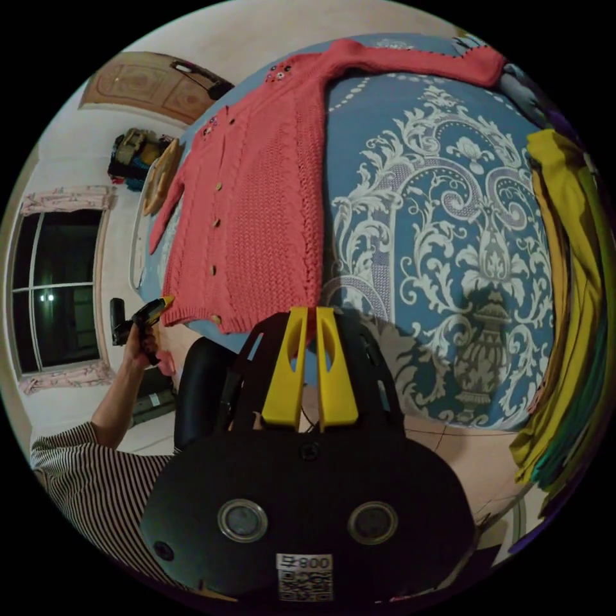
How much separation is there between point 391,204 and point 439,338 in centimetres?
16.3

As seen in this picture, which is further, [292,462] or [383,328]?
[383,328]

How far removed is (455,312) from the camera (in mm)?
149

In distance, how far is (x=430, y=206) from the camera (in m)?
0.152

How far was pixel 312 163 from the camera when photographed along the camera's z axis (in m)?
0.198

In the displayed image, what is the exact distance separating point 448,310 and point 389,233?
0.356 feet

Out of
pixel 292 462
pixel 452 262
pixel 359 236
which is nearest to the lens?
pixel 292 462

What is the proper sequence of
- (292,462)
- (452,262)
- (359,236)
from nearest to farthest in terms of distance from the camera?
(292,462), (452,262), (359,236)

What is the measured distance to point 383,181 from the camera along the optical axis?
0.176 m

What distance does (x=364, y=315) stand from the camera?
0.670 ft

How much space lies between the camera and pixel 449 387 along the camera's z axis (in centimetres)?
15.1

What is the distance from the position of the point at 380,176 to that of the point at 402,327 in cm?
19.0

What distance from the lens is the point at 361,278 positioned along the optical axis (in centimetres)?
20.4

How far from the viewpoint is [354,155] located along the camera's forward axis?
0.618 ft

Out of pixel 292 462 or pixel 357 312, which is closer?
pixel 292 462

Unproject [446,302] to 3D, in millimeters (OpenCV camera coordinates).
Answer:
(149, -12, 154)

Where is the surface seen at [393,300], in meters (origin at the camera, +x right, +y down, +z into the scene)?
(0.098, -0.015, 0.186)

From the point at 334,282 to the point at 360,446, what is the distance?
19.7cm

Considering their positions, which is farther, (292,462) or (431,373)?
(431,373)

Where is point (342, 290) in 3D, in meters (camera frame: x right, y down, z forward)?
(0.046, -0.028, 0.218)

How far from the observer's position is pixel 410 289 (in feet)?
0.572

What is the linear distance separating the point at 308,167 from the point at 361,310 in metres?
0.208

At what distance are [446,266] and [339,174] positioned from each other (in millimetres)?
184
